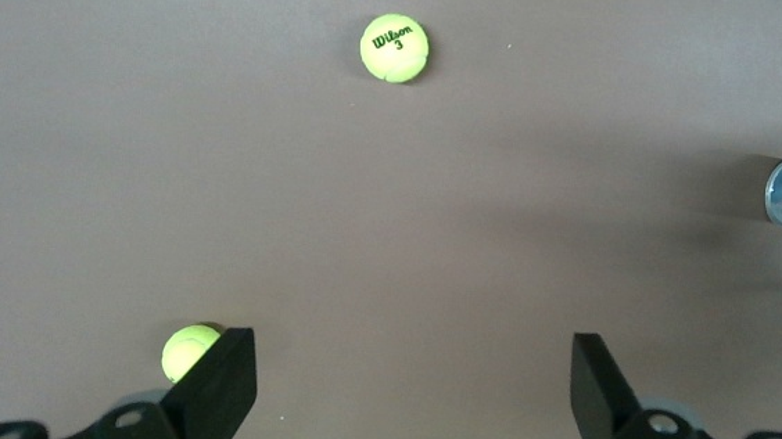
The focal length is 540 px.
How far is the tennis ball at (393, 42) from me, looking through this camera? Answer in m. Leave out the unit.
=> 0.523
Looking down from my wrist, is the tennis ball at (393, 42) off to my left?
=> yes
From the hand camera, give the tennis ball at (393, 42)'s vertical offset from the gripper centerline. Answer in m.
=> 0.144 up
